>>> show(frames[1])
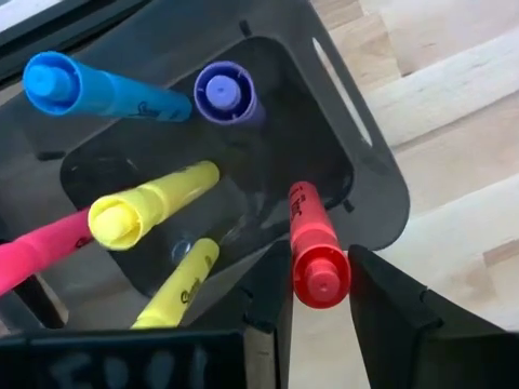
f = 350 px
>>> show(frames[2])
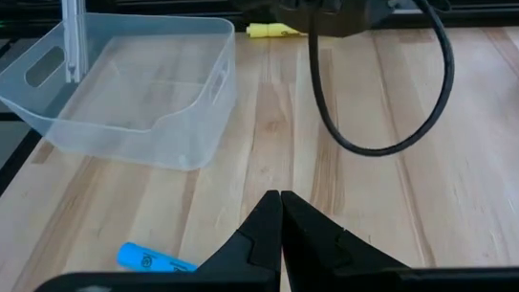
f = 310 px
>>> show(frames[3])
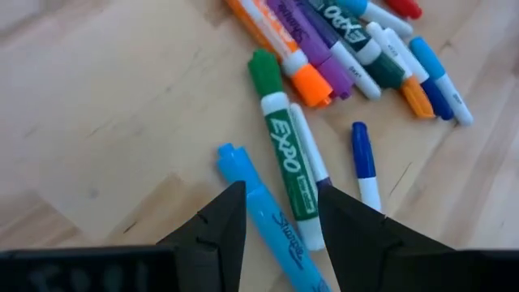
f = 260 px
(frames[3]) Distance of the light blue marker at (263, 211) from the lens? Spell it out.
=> fourteen centimetres
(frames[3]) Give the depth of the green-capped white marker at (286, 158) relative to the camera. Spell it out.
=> fifteen centimetres
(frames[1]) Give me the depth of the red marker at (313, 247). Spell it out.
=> ten centimetres
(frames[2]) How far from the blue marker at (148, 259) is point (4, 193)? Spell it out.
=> eighteen centimetres
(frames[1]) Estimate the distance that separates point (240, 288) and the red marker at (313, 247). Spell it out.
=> three centimetres
